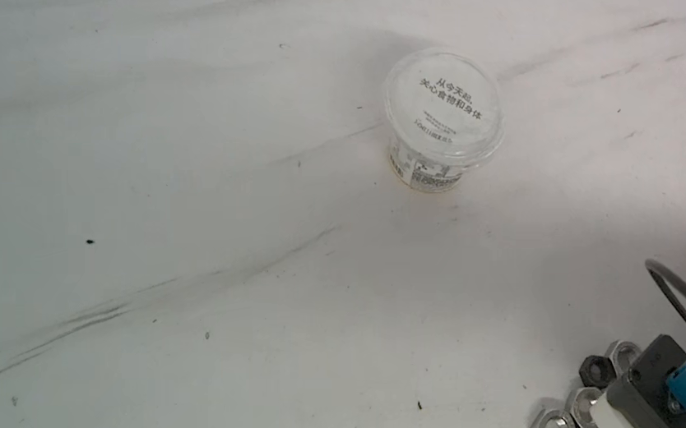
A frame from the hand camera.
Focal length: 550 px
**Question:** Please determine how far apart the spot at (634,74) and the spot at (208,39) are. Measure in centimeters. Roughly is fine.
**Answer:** 31 cm

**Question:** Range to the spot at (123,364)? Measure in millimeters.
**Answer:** 309 mm

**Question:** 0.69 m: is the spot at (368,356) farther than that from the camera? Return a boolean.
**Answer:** False

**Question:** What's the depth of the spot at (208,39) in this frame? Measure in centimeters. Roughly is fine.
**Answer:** 38 cm

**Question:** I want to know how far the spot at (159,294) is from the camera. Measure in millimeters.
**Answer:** 321 mm

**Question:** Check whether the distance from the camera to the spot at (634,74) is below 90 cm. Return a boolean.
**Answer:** True

